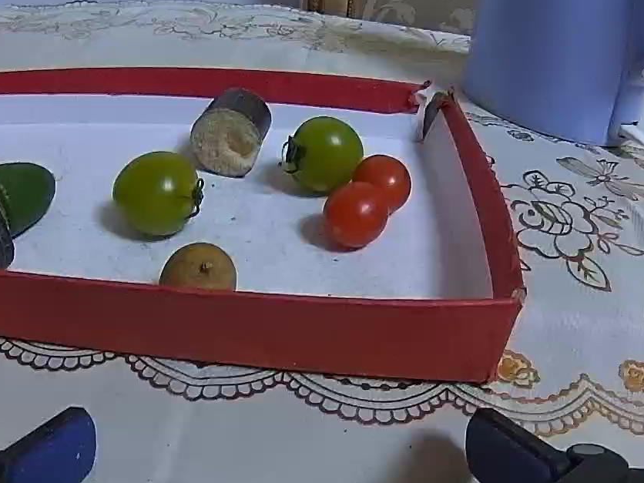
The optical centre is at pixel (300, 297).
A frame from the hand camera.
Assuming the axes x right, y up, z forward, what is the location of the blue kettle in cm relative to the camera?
(19.5, 15.9, 33.8)

